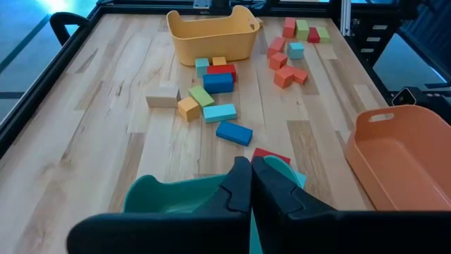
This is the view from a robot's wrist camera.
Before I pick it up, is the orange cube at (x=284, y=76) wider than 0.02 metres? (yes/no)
yes

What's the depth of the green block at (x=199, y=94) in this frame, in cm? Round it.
Somewhere near 46 centimetres.

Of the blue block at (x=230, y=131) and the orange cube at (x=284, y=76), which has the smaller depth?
I'd say the blue block.

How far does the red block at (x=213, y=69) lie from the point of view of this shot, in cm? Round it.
49 centimetres, roughly.

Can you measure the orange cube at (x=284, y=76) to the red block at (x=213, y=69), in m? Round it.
I'd say 0.15 metres.

